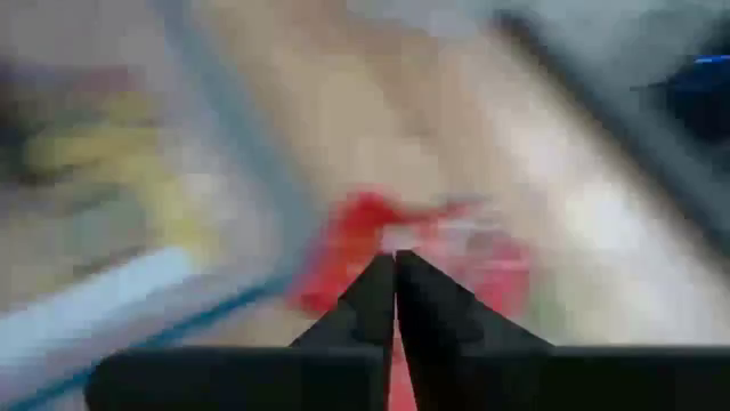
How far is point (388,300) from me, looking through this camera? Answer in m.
Around 0.073 metres.
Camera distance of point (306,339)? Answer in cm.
The camera is 6.0 centimetres from point (306,339).
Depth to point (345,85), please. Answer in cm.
Depth: 31.4 centimetres.
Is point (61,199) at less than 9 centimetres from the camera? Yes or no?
No
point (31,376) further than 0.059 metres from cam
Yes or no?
Yes
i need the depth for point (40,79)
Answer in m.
Approximately 0.221 metres.
